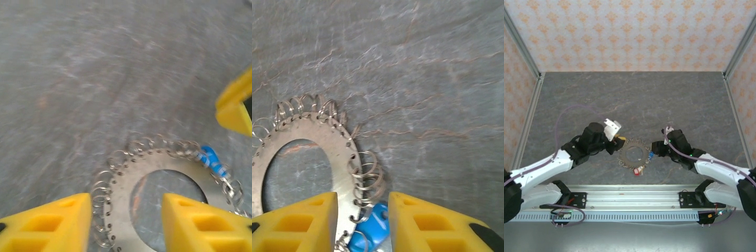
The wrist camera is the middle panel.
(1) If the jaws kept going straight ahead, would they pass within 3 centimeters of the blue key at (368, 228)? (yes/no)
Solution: no
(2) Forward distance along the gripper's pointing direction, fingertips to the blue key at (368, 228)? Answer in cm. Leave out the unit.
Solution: 2.9
